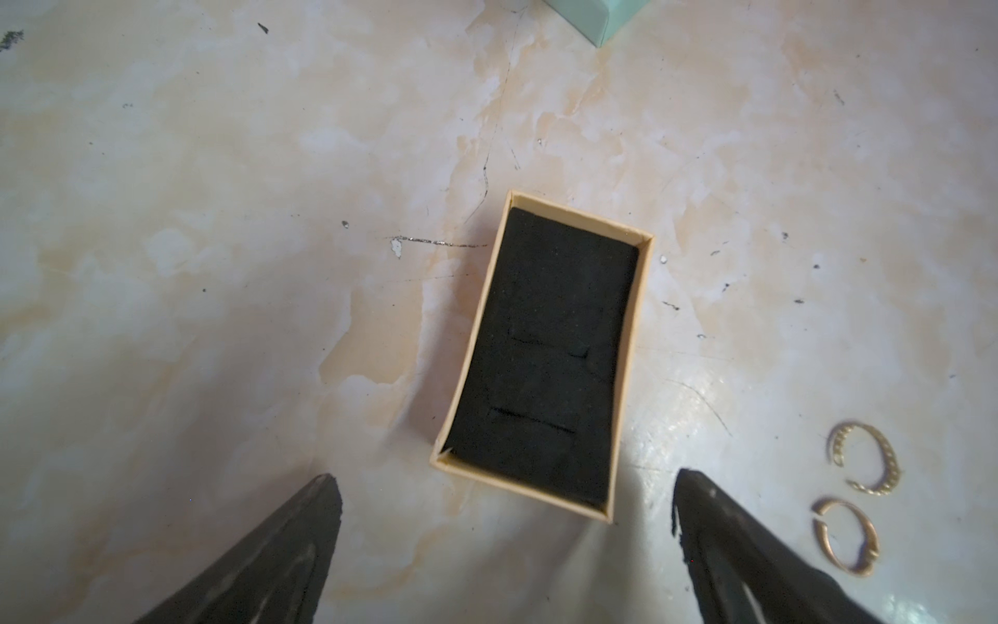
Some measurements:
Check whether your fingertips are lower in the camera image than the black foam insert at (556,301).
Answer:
Yes
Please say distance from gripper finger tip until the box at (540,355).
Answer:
About 1.5 inches
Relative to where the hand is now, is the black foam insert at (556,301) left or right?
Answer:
Right
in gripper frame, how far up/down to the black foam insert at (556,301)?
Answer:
1.6 inches up
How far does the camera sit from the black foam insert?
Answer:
About 4.0 inches
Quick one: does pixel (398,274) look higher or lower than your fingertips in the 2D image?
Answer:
Higher
